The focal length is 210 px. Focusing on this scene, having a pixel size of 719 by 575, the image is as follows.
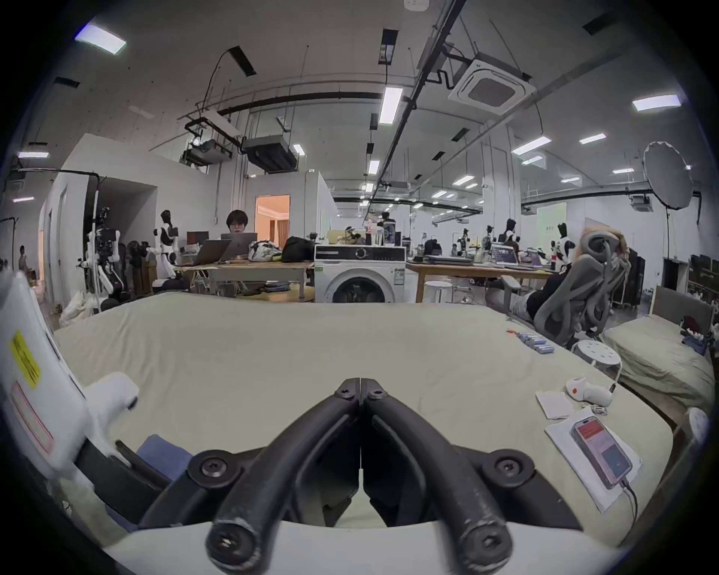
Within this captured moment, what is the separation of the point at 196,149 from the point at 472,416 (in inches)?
255.44

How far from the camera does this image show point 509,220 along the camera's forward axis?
3390 millimetres

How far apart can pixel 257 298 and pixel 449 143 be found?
8.737 metres

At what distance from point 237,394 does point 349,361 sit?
26.6cm

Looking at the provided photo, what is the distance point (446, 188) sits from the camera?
764.0 cm

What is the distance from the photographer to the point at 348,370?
0.452 m

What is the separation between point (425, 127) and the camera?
18.980 ft

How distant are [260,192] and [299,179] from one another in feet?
4.140

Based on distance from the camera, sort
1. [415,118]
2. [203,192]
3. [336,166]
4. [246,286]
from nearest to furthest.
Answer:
[246,286] → [203,192] → [415,118] → [336,166]

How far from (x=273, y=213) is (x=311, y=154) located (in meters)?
3.450

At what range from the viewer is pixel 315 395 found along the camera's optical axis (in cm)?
36.0

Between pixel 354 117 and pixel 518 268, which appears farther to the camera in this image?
pixel 354 117

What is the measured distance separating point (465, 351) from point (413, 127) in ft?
26.015

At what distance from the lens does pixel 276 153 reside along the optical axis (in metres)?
4.435

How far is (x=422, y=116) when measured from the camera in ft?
16.762

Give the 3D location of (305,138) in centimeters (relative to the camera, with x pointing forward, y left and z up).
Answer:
(639.5, 197.4, 547.2)

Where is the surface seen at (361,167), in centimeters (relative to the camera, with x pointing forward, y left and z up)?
(771.0, -8.9, 486.4)

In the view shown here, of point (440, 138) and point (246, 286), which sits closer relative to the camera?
point (246, 286)

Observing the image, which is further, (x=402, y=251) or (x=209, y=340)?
(x=402, y=251)

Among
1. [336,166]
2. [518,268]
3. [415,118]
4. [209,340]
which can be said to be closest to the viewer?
[209,340]

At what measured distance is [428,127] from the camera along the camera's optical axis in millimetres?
5726

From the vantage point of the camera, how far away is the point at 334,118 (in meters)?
5.449

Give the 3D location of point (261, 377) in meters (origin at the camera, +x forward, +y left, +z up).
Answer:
(0.399, 0.208, -0.191)
